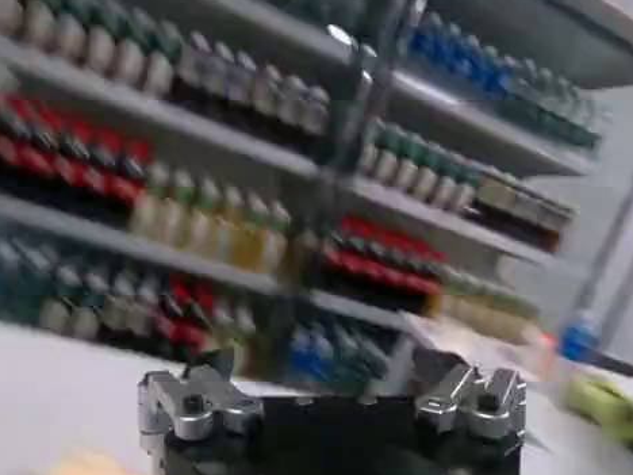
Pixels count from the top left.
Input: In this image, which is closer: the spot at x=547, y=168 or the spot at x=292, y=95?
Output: The spot at x=292, y=95
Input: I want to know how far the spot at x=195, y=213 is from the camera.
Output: 4.0 feet
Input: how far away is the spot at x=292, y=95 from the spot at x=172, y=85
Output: 1.1 feet
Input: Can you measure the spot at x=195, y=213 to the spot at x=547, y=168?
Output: 4.3 feet
